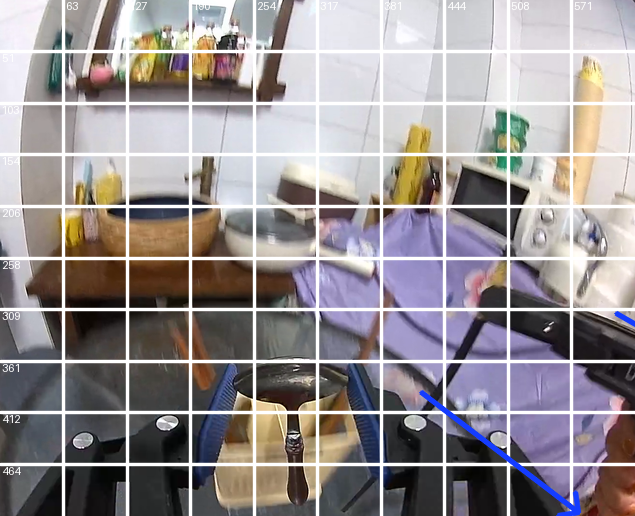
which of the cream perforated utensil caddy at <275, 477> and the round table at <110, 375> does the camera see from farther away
The round table

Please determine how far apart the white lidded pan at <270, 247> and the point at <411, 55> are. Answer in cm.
About 118.4 cm

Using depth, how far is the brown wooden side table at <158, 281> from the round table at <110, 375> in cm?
About 34.5 cm

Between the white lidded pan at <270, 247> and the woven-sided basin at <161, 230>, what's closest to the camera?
The woven-sided basin

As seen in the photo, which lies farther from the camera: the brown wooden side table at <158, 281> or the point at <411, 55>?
The point at <411, 55>

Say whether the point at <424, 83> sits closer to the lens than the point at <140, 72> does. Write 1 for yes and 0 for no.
0

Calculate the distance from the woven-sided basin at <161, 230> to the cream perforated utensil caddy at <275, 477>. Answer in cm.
About 63.1 cm

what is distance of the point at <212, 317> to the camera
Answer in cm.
About 61.6 cm

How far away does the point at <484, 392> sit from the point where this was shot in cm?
About 62.9 cm

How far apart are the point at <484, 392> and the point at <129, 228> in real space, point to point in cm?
About 100.3 cm

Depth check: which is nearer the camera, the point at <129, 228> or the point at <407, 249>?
The point at <129, 228>

